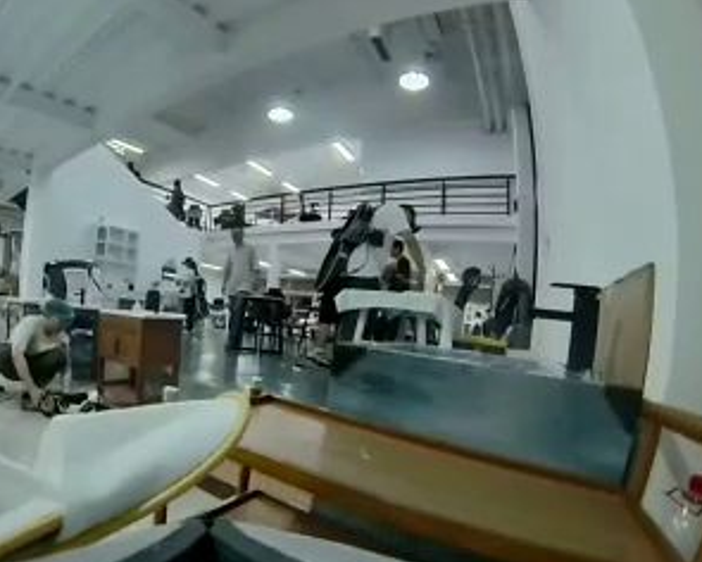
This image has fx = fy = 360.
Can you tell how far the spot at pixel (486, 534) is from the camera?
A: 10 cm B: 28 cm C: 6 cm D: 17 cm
B
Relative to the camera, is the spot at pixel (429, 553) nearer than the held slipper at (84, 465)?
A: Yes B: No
B
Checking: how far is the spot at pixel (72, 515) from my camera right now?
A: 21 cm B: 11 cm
B
